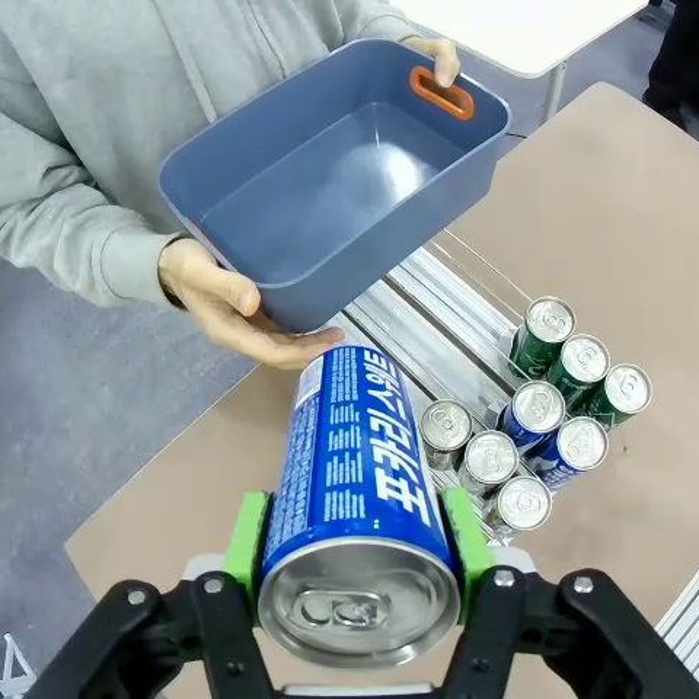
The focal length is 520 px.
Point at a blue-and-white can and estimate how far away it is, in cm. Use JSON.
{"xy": [358, 593], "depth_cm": 10.9}
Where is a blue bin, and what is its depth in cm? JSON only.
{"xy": [316, 185], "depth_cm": 51.5}
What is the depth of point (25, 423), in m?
1.648
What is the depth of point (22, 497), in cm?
153.9
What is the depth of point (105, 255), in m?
0.406
